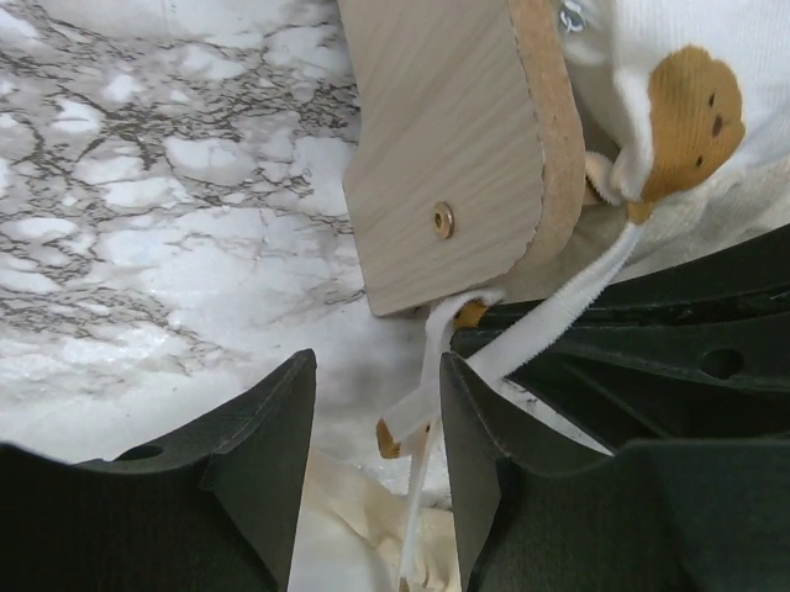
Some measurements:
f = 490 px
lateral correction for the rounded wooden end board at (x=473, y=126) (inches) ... right: 1
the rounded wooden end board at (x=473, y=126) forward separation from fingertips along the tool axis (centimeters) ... 5
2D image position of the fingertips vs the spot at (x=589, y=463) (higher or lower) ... higher
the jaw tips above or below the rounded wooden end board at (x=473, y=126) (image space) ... below
